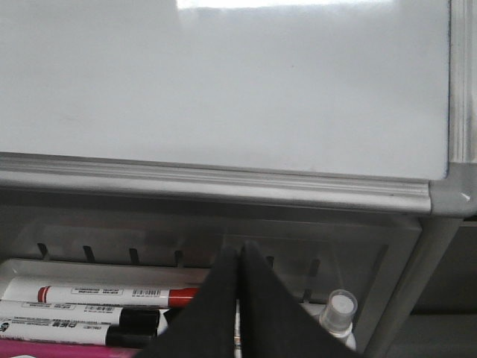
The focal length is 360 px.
Which direction and how far sideways to align the fingertips with the marker at [113, 296]? 0.105 meters left
How far does the TCP still need to travel forward to reach the level of the marker at [113, 296]? 0.154 meters
